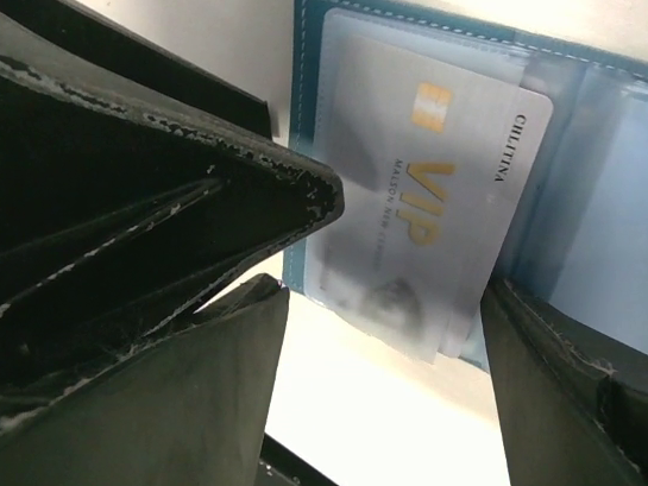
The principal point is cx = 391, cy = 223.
State the position of the whitish VIP card relative to the fingertips of the gripper as x, y, z values in mm, with the camera axes being x forward, y right, z up. Answer: (-17, 12, 42)
